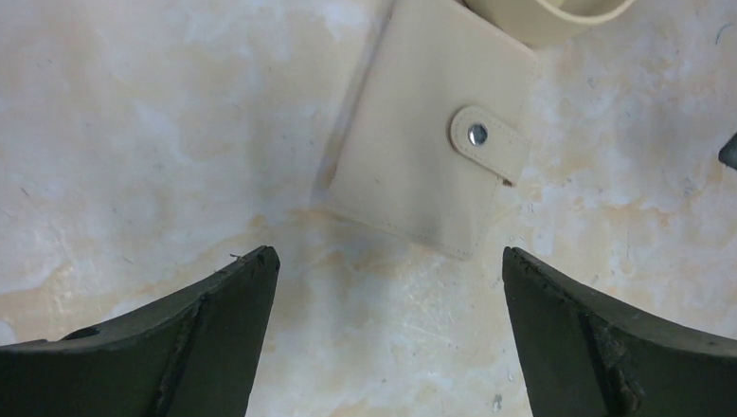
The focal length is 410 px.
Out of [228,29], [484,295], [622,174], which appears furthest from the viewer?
[622,174]

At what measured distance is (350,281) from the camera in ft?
0.605

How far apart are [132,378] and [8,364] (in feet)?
0.077

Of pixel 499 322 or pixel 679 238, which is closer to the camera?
pixel 499 322

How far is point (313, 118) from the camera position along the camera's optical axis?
0.177 m

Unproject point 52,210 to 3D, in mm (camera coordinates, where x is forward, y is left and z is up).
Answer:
(154, 116, -1)

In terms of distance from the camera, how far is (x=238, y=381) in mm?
116

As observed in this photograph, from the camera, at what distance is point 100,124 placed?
15.7cm

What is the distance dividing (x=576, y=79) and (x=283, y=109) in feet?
0.507

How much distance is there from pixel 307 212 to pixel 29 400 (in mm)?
127

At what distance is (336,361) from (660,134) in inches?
8.70

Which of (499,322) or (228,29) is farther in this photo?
(499,322)

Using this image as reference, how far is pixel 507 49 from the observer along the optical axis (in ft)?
0.623

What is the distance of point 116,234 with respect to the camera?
6.30 inches

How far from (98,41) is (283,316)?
128 mm

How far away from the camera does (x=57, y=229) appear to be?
15.5 centimetres

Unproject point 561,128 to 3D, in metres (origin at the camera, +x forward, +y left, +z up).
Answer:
(0.211, -0.102, 0.042)

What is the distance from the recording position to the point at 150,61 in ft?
0.526

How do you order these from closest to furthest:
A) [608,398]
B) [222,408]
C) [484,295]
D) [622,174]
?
1. [608,398]
2. [222,408]
3. [484,295]
4. [622,174]

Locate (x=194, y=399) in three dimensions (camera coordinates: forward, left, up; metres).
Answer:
(0.091, 0.038, -0.041)

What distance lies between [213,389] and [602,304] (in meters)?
0.095

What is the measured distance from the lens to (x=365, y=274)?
0.186 meters

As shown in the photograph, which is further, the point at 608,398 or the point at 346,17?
the point at 346,17
